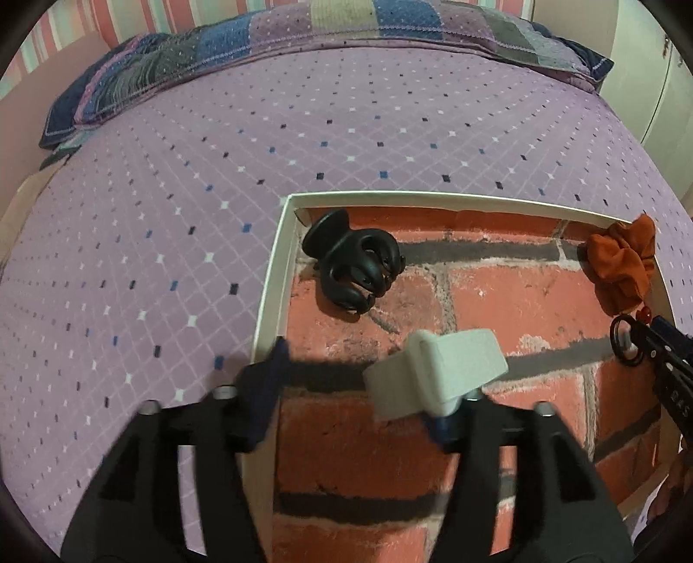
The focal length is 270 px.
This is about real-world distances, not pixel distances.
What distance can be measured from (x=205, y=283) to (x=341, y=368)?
110mm

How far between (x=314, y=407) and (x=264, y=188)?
6.86 inches

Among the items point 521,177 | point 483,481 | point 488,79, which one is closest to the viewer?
point 483,481

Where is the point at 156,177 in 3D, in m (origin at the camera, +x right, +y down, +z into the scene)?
(-0.228, -0.119, 0.246)

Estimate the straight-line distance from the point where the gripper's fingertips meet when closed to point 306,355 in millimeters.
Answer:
28

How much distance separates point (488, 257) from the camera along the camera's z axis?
16.5 cm

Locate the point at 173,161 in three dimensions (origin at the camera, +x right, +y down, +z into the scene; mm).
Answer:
(-213, -141, 257)

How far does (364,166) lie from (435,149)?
76 mm

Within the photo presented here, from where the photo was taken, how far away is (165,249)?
18.8 cm

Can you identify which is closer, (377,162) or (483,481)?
(483,481)

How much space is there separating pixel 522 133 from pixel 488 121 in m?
0.05

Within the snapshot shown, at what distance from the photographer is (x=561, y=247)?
16.4 centimetres

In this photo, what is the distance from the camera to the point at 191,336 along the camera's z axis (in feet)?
0.50

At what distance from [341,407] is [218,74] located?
2.377 feet

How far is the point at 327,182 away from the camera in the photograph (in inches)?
8.21

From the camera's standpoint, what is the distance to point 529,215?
0.16m

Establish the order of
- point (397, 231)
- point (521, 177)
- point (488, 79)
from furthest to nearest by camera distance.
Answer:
1. point (488, 79)
2. point (521, 177)
3. point (397, 231)

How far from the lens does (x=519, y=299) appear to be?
0.491 feet

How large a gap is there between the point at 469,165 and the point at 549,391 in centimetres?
19.8

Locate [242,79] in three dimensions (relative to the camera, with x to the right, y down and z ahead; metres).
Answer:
(-0.208, -0.395, 0.400)

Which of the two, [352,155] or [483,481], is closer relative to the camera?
[483,481]

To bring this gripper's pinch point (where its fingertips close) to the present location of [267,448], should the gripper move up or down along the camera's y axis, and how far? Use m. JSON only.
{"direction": "down", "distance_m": 0.053}

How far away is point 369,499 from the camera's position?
103 millimetres

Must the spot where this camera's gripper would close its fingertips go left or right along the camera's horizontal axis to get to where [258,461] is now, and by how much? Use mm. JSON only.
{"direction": "left", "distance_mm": 42}

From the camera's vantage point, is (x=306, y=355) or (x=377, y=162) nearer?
(x=306, y=355)

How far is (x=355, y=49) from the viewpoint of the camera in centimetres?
45.7

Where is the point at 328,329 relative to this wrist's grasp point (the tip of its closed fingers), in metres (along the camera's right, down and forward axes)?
(-0.010, -0.004, 0.021)
